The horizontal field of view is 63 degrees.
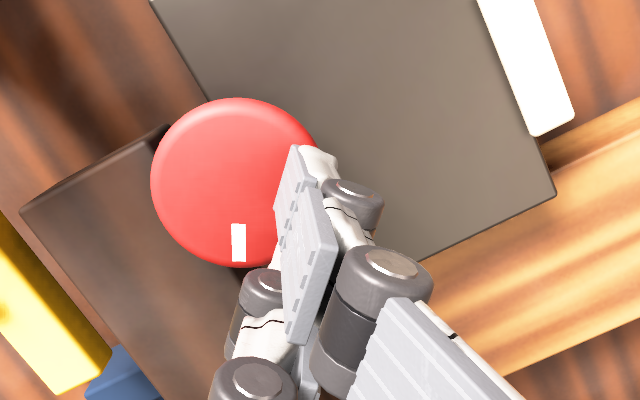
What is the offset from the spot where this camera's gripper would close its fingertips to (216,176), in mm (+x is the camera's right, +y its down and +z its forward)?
(-21, -32, 4)

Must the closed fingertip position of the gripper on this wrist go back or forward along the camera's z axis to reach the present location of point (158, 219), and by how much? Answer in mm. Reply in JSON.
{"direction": "forward", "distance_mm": 23}

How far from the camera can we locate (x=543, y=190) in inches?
7.02

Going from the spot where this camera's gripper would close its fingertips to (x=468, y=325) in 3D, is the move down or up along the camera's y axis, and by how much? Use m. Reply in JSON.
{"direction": "down", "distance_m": 0.028}

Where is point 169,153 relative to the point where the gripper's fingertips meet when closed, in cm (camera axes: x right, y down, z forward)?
(-3.4, -3.8, 0.1)

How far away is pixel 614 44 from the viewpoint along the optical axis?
211mm

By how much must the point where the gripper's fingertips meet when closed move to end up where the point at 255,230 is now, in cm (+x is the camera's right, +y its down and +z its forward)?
(-1.1, -1.6, 1.0)

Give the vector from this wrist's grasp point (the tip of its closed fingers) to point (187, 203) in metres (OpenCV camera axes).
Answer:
(-0.030, -0.024, 0.006)

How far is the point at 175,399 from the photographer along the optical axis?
191 millimetres

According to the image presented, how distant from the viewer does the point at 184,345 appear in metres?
0.184

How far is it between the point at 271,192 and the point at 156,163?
0.034 metres

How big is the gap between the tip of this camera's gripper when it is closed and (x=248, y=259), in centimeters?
2.0

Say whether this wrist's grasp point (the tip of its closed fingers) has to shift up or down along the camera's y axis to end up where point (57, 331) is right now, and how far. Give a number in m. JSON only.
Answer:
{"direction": "down", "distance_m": 0.019}

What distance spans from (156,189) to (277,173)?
0.116 ft

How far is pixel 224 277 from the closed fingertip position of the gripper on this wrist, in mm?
39

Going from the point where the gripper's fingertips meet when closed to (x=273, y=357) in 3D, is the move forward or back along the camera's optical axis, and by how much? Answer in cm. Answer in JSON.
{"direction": "back", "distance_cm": 4.6}

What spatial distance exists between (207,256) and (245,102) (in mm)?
48

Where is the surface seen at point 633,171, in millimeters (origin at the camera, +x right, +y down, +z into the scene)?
(119, -11, 198)

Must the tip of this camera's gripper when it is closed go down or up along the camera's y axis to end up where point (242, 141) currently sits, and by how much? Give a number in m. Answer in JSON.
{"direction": "up", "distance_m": 0.041}

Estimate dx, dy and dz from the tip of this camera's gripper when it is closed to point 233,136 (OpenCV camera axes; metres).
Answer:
(-0.016, -0.043, 0.000)
